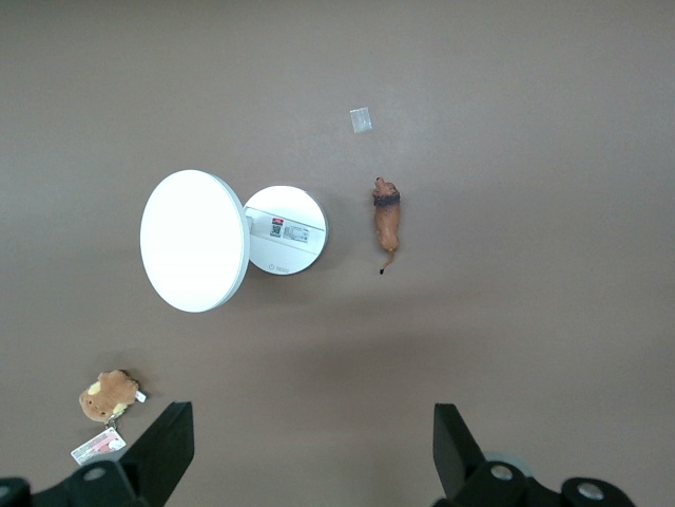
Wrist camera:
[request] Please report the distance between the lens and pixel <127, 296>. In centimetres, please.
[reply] 59.9 cm
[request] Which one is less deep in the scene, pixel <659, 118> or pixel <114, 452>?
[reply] pixel <659, 118>
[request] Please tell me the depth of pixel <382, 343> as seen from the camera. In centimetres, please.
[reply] 58.4 cm
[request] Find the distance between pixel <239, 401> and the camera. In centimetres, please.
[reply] 60.9 cm
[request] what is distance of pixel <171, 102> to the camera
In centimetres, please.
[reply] 55.7 cm
